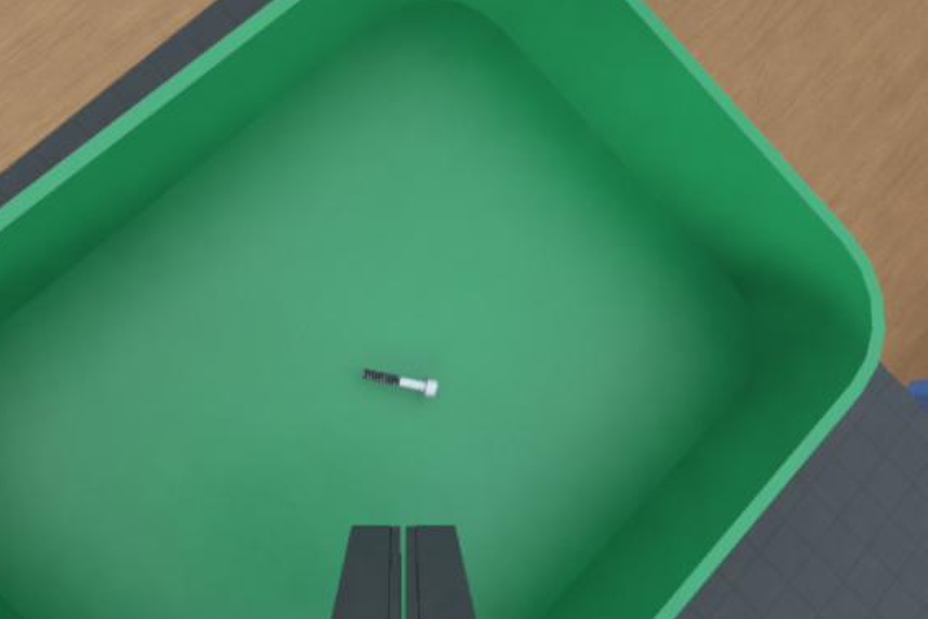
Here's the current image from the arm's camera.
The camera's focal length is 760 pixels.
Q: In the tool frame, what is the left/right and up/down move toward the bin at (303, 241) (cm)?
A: Left 3.5cm / up 4.1cm
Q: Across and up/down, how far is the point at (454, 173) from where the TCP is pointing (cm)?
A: Right 1.9cm / up 6.2cm
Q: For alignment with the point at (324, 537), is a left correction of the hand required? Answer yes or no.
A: Yes
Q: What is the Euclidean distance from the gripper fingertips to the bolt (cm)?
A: Around 11.4cm
